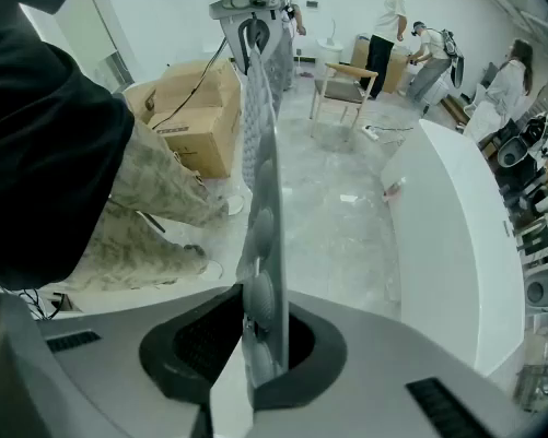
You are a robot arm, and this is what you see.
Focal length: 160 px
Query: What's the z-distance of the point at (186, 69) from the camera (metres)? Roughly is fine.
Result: around 0.83 metres
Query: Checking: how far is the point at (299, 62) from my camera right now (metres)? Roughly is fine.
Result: around 2.27 metres
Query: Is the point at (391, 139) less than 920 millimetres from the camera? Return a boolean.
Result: false
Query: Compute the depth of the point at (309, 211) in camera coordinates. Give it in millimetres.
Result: around 1151 millimetres
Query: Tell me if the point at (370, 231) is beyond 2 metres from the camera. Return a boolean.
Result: false
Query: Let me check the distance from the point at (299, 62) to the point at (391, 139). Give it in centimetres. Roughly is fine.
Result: around 223 centimetres
